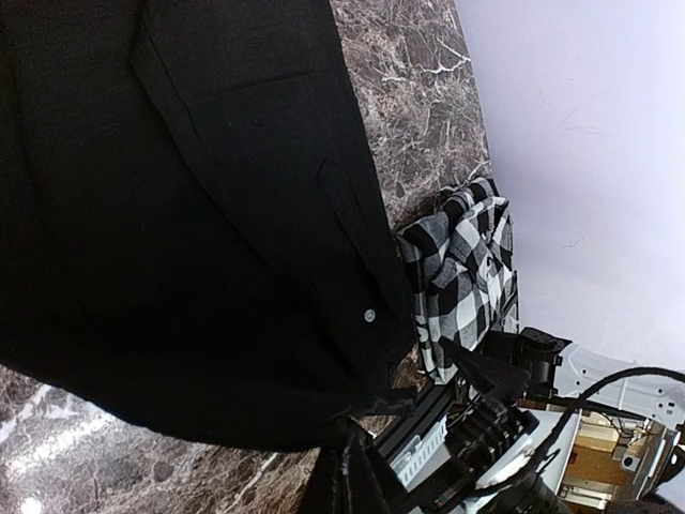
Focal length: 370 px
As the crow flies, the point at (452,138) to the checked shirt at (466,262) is 0.178 m.
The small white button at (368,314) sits 0.327 m from the camera.
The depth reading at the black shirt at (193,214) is 0.212 m.
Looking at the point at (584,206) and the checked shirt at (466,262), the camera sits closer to the checked shirt at (466,262).
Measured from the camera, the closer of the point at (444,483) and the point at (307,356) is the point at (444,483).
